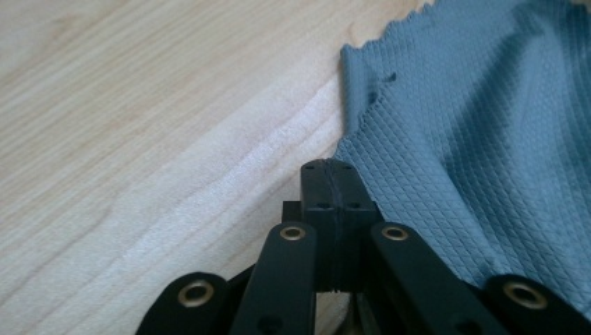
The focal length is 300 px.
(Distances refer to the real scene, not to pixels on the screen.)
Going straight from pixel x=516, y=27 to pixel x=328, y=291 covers fifteen centimetres.
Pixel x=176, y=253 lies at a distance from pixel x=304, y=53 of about ten centimetres.
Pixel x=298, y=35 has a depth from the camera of fourteen centimetres.
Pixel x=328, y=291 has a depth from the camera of eight centimetres.
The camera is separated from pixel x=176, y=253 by eleven centimetres.
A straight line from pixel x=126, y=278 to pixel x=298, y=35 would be thirteen centimetres long.
